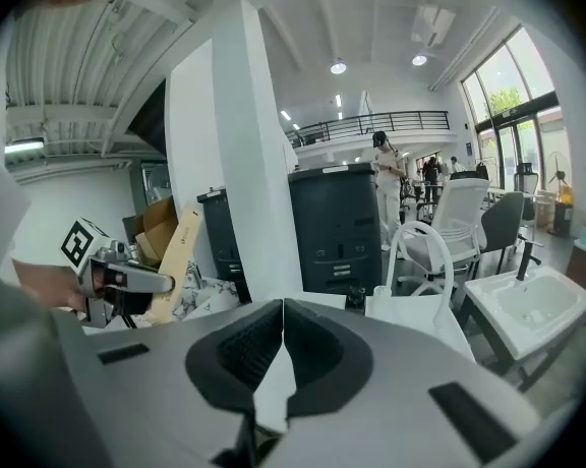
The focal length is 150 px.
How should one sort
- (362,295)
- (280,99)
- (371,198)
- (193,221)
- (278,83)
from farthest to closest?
(280,99) → (278,83) → (371,198) → (362,295) → (193,221)

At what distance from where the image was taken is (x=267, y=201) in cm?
57.5

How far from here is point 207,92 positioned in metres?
1.094

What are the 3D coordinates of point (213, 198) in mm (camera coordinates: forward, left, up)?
(996, 569, 248)

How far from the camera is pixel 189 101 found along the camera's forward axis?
967mm

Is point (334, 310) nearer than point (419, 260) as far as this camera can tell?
Yes

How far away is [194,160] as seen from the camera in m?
1.146

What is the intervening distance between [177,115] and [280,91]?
15.474ft

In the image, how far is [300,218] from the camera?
84.8 cm

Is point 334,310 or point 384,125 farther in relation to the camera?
point 384,125

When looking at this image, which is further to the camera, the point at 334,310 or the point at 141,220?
the point at 141,220

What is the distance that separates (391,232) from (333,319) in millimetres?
2115

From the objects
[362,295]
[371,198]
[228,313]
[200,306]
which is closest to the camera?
[228,313]

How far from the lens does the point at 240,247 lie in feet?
2.244

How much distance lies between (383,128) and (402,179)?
4221mm

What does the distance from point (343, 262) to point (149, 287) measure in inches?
35.24

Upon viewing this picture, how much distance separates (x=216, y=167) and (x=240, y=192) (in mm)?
1066

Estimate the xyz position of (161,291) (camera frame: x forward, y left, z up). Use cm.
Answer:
(17.2, 18.8, -8.6)

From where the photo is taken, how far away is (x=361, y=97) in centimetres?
393.3

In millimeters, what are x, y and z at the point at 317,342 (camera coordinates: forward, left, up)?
(76, -14, -60)

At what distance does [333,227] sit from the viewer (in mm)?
843

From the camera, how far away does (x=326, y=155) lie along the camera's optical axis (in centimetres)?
465.3

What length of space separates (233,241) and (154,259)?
85.9 centimetres
